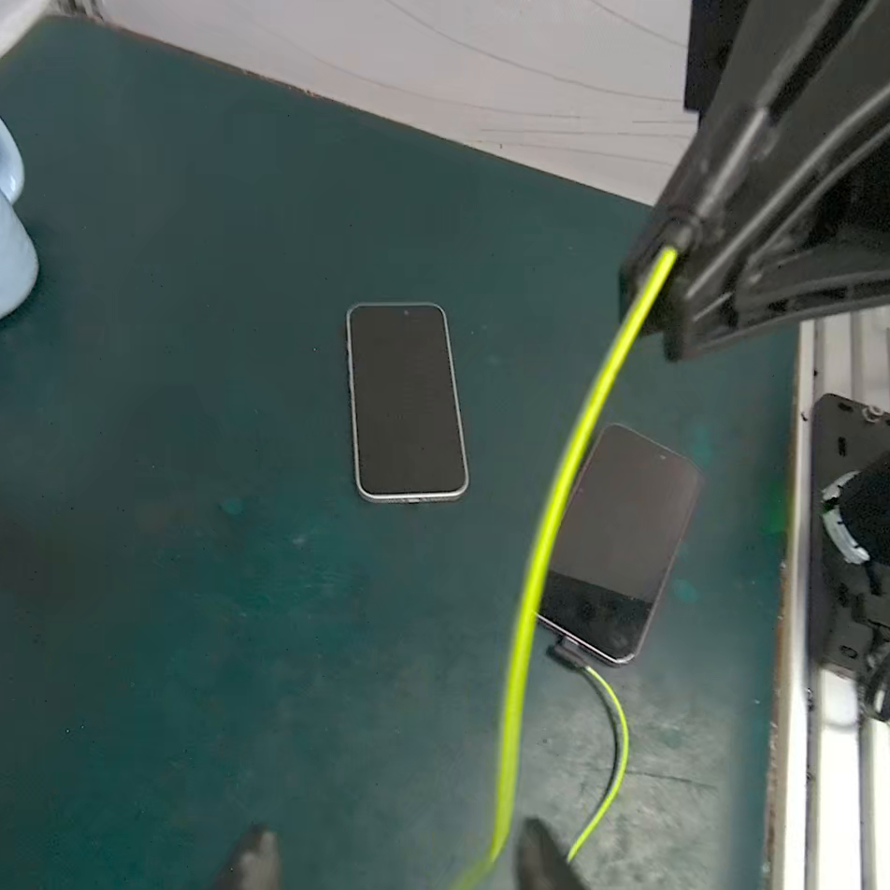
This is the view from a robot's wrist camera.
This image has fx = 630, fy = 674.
Q: Estimate the distance from the camera to the phone at pixel <400, 351>. Use centimeters.
A: 44.5 cm.
Q: Does the phone at pixel <400, 351> fit in 10 cm of space side to side? True or false?
A: True.
